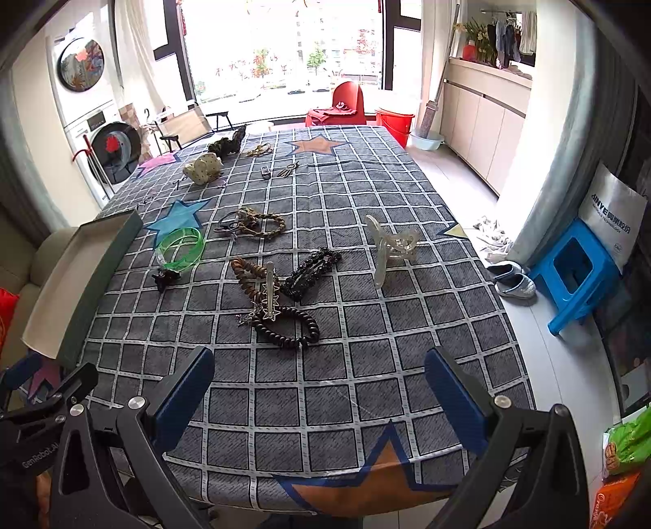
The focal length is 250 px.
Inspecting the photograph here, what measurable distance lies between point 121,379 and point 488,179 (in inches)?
74.80

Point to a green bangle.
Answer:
(180, 247)

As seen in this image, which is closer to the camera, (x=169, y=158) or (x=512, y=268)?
(x=169, y=158)

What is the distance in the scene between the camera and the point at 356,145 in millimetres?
505

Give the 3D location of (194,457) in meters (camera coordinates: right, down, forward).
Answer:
(-0.105, 0.153, 0.152)

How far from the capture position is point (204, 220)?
1.155 feet

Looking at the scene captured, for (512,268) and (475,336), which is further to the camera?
(512,268)

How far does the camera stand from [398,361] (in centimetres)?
20.5

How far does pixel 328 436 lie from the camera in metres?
0.168

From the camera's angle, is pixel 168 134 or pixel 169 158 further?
pixel 168 134

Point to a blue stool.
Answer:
(577, 273)

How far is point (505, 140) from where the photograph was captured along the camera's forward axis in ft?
3.287

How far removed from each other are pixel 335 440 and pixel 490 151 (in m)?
1.775

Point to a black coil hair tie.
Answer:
(287, 323)

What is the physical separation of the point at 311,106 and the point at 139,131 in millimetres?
1483

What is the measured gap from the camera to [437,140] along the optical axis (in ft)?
5.584

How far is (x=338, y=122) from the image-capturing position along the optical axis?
1.494 m

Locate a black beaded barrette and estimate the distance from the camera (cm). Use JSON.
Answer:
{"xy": [311, 273], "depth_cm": 26.7}

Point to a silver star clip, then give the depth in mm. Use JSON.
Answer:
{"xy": [270, 295], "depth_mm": 239}

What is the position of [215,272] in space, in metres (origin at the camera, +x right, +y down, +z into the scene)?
(-0.122, -0.006, 0.281)

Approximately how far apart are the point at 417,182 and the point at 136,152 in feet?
6.852

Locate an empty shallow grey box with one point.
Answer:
[81, 280]

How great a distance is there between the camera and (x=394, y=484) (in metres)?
0.136
